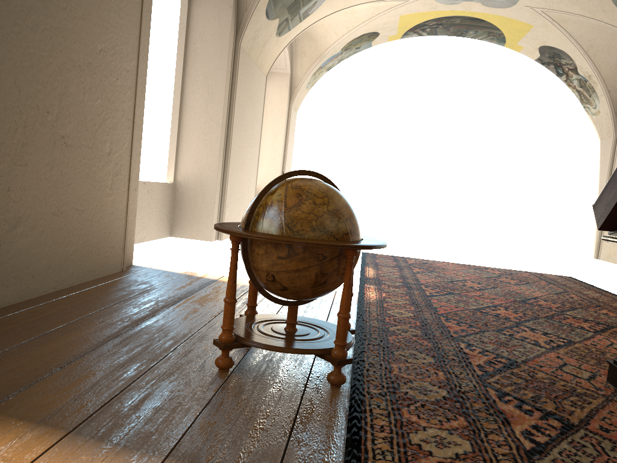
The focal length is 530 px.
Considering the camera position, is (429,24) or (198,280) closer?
(198,280)

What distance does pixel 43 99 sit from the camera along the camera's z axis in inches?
193

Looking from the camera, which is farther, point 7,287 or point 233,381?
point 7,287

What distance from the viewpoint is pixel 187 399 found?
316cm

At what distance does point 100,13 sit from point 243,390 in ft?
14.6

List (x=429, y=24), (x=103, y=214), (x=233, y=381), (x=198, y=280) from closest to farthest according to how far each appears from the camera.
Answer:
(x=233, y=381)
(x=103, y=214)
(x=198, y=280)
(x=429, y=24)

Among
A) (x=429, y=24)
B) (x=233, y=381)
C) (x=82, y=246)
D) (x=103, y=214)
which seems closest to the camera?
(x=233, y=381)

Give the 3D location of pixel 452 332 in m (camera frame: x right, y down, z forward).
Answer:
(1.47, 0.92, 5.43)

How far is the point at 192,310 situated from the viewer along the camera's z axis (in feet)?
17.3

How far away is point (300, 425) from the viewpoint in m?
2.96

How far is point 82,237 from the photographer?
586 centimetres

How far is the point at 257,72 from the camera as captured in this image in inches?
521

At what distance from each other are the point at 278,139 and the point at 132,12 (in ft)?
40.9

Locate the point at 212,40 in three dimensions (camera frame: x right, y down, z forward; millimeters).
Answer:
(-1961, -4109, 10899)

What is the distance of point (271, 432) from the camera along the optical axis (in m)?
2.84

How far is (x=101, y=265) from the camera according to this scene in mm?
6369

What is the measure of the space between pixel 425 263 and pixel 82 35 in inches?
316

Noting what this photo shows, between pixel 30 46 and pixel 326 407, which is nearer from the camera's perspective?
pixel 326 407

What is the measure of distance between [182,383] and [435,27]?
60.4 feet

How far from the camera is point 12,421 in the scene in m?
2.66

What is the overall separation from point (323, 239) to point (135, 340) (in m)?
1.74

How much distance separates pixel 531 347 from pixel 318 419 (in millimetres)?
2943

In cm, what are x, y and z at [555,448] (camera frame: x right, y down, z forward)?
(137, 115, 297)
